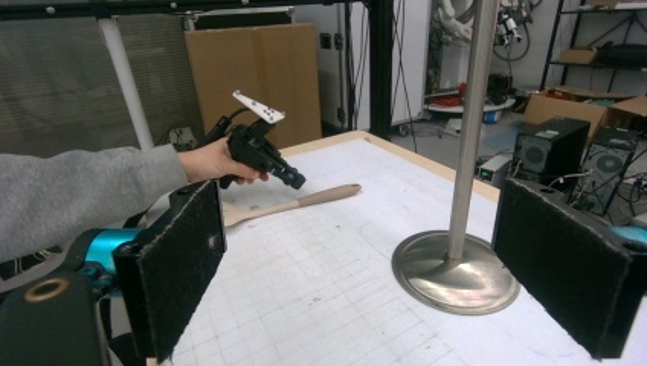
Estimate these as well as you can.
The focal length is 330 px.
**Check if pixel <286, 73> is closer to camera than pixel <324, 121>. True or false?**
true

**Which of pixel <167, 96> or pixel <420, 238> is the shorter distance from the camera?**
pixel <420, 238>

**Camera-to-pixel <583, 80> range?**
3.12 meters

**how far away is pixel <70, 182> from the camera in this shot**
0.41 meters

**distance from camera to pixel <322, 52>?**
2.49 meters

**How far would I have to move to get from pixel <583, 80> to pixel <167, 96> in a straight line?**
3.77 meters

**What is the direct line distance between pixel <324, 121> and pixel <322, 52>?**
0.53 meters

